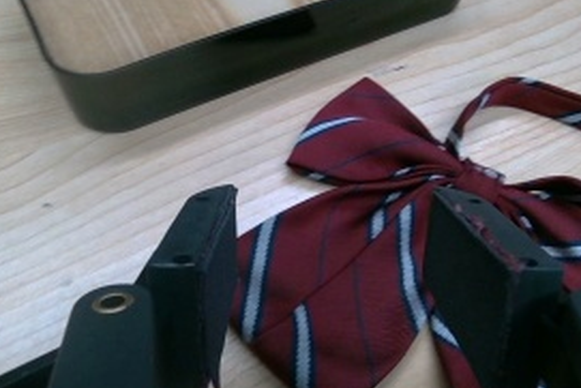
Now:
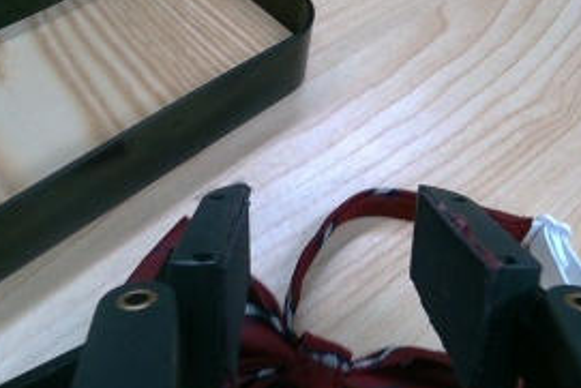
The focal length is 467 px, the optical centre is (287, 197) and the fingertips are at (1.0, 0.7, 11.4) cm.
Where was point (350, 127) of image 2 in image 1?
[494, 46]
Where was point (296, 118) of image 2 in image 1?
[450, 33]
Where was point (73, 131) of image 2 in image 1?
[281, 5]
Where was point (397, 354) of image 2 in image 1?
[544, 179]
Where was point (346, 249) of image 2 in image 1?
[491, 124]
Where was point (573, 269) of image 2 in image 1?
out of view
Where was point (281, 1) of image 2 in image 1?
out of view
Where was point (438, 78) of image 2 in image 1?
[569, 24]
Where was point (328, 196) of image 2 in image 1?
[476, 87]
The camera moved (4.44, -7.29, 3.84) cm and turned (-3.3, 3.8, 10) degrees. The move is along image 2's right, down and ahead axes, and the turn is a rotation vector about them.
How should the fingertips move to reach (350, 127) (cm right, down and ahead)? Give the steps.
Match in image 1: (494, 46)
Lens distortion: small
Corrected for the turn = (494, 46) rotated by (3.3, -3.8, -10) degrees = (431, -11)
Shift in y = -11 - 127 = -138 px
Pixels from centre = -11 - 197 = -208 px
Depth = (focal length · move down - pixels from centre · move ahead) / shift = (467 · (-7.29) - (-208) · 3.84) / (-138) = (-3404.43 - (-798.72)) / (-138) = -2605.71 / (-138) = 18.9 cm
Right of the camera = (x - centre x) · depth / focal length = (350 - 287) · 18.9 / 467 = 2.5 cm
Down from the camera = (y - centre y) · depth / focal length = (127 - 197) · 18.9 / 467 = -2.8 cm
Offset = (right, down, depth) - fingertips = (2.5, -2.8, 18.9) - (1.0, 0.7, 11.4) = (1.5, -3.5, 7.5) cm
If I closed now, would that point be between the fingertips? no
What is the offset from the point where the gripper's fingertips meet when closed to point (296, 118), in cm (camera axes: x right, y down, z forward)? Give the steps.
Match in image 1: (450, 33)
Lens distortion: small
Corrected for the turn = (450, 33) rotated by (3.3, -3.8, -10) degrees = (386, -18)
Shift in y = -18 - 118 = -136 px
Pixels from centre = -18 - 197 = -215 px
Depth = (focal length · move down - pixels from centre · move ahead) / shift = (467 · (-7.29) - (-215) · 3.84) / (-136) = (-3404.43 - (-825.6)) / (-136) = -2578.83 / (-136) = 19.0 cm
Right of the camera = (x - centre x) · depth / focal length = (296 - 287) · 19.0 / 467 = 0.4 cm
Down from the camera = (y - centre y) · depth / focal length = (118 - 197) · 19.0 / 467 = -3.2 cm
Offset = (right, down, depth) - fingertips = (0.4, -3.2, 19.0) - (1.0, 0.7, 11.4) = (-0.6, -3.9, 7.6) cm
If I closed now, would that point be between the fingertips? no
